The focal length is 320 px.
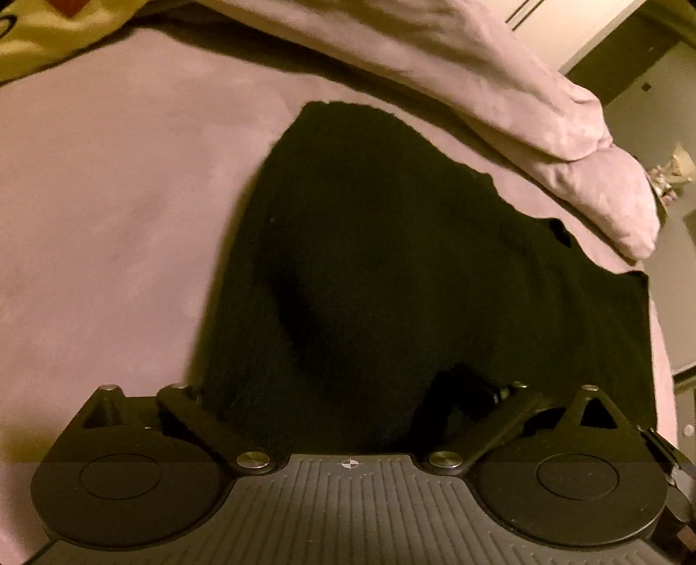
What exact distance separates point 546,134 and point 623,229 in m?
0.256

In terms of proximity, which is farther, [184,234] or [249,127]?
[249,127]

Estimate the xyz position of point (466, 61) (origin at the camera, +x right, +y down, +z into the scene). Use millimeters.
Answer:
(126, -253, 275)

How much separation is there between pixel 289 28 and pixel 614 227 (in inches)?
22.40

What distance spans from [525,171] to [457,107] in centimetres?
15.1

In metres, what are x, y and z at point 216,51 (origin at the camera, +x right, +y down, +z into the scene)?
(-0.131, -0.230, 0.226)

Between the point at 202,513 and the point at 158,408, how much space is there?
1.94 inches

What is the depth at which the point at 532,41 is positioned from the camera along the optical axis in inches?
48.74

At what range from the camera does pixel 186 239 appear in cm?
14.8

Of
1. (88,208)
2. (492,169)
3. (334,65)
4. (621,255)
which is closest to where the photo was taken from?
(88,208)

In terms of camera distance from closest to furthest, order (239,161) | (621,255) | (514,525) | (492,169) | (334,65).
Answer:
(514,525)
(239,161)
(334,65)
(492,169)
(621,255)

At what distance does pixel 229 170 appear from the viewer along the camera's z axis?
179 mm

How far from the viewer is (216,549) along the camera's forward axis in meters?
0.036

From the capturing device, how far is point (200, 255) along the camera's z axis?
14.8 centimetres

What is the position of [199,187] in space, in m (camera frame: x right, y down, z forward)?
(-0.087, -0.059, 0.163)

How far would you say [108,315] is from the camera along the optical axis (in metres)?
0.113

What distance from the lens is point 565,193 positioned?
0.392 meters

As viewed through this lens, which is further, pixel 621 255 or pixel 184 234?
pixel 621 255

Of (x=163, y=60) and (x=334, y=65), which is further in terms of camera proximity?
(x=334, y=65)

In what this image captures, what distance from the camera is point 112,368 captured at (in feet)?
0.346

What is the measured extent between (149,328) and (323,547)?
12.1 cm

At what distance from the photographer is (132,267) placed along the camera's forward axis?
0.127m

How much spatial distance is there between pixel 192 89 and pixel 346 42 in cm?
15.6
